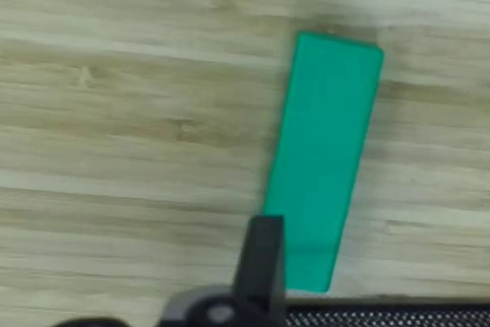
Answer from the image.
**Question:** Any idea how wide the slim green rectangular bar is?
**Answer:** about 28mm

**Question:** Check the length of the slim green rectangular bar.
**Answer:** about 88mm

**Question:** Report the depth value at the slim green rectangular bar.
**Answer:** about 234mm

